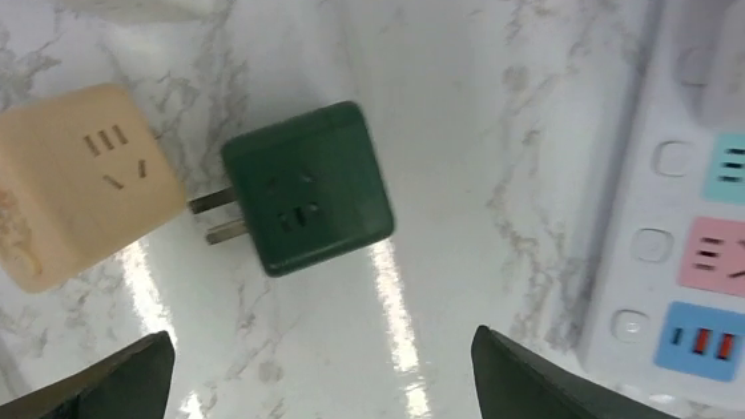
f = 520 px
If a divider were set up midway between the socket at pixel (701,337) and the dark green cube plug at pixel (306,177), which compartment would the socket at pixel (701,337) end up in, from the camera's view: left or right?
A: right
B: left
A

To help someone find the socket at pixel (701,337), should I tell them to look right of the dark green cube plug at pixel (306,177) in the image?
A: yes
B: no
A

